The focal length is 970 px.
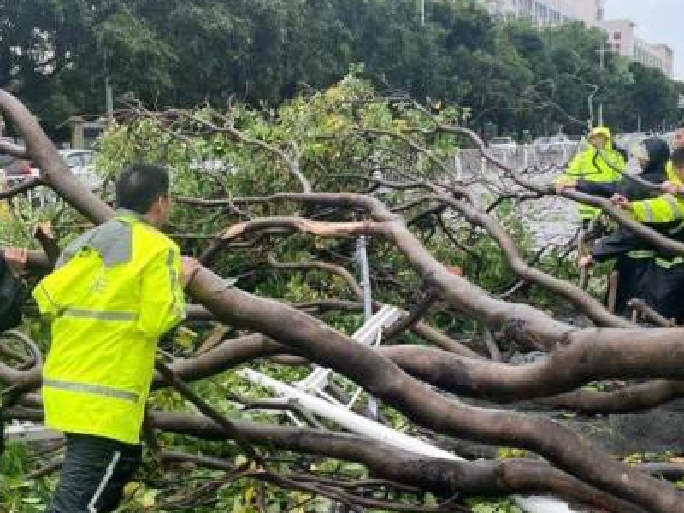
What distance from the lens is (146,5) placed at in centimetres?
2967

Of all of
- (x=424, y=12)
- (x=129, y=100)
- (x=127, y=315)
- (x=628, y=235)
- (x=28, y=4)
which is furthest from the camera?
(x=424, y=12)

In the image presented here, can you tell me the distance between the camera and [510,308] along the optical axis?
2802 mm

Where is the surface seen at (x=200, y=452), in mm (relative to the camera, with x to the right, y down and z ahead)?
(-571, 793, 3912)

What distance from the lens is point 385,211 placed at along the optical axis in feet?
11.9

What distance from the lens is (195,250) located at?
6.09 meters

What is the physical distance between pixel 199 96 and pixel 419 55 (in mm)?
16222

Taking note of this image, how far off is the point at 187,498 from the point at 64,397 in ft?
2.80

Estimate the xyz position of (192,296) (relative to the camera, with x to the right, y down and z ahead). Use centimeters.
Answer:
(-44, 12, 286)

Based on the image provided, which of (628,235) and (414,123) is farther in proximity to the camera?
(414,123)

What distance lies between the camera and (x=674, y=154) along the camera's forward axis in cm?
579

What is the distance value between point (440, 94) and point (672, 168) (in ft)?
132

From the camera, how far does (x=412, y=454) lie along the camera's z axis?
3.26 meters

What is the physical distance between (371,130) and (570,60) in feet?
201

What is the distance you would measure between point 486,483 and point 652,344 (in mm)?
904

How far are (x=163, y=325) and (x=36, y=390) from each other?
4.54 feet

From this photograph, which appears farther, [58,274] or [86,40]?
[86,40]

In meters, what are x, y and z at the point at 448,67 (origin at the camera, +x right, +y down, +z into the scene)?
(5.25, -9.25, 47.58)

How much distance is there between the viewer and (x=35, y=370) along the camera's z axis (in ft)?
11.9

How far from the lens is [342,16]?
39720mm

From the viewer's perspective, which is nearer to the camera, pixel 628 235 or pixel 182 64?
pixel 628 235

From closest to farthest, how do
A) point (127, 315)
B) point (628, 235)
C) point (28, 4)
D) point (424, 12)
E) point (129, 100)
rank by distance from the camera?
point (127, 315), point (628, 235), point (129, 100), point (28, 4), point (424, 12)

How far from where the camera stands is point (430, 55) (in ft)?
150
